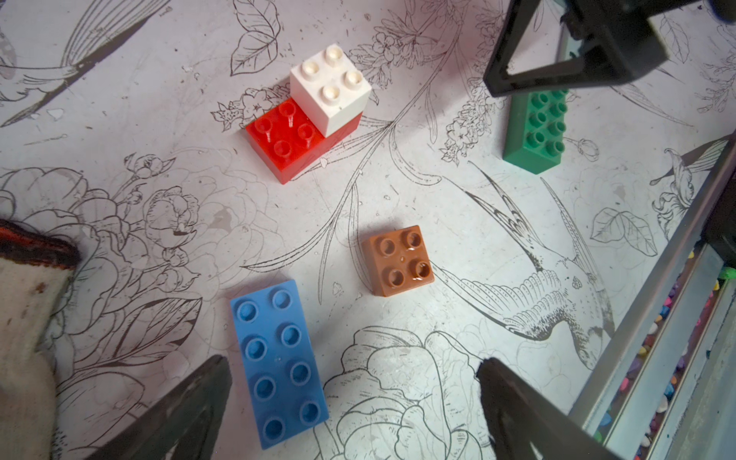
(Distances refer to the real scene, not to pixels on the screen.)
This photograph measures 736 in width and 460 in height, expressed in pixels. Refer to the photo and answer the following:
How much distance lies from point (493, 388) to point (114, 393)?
17.0 centimetres

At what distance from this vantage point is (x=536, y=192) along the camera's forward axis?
201mm

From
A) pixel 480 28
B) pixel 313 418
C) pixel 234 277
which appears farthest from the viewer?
pixel 480 28

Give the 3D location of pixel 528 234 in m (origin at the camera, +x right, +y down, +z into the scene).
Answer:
(0.128, 0.006, 0.192)

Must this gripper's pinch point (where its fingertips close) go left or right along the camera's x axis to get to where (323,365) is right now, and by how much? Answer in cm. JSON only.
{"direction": "left", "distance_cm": 1.9}

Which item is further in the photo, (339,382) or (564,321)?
(564,321)

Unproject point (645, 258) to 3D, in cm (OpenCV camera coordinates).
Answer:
(23.6, 2.5, 21.0)

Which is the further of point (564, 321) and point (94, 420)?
point (564, 321)

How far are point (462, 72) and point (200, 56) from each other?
194 millimetres

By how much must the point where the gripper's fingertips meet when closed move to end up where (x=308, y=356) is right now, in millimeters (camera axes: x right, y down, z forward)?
(-23, 10, 32)

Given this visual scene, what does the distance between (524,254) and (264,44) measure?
23.2cm

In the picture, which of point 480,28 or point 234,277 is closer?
point 234,277

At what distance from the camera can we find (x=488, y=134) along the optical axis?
204 millimetres

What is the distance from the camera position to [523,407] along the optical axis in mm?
71

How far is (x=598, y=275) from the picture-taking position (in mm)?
197

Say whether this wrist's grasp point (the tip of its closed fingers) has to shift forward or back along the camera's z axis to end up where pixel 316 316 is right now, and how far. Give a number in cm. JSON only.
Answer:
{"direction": "forward", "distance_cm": 5.6}

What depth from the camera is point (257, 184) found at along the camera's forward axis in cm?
15.9

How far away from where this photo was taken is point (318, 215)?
0.163m

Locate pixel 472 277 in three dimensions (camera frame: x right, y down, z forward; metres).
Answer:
(0.079, 0.033, 0.176)

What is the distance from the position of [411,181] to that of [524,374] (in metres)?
0.141

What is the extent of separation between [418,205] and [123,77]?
0.652 feet

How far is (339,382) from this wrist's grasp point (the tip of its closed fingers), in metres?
0.061

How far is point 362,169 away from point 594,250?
0.632 feet

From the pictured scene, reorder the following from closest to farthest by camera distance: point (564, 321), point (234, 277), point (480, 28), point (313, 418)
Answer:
1. point (313, 418)
2. point (234, 277)
3. point (564, 321)
4. point (480, 28)

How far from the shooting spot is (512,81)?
0.154 meters

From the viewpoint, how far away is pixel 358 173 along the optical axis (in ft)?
0.572

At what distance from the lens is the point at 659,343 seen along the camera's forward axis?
194 mm
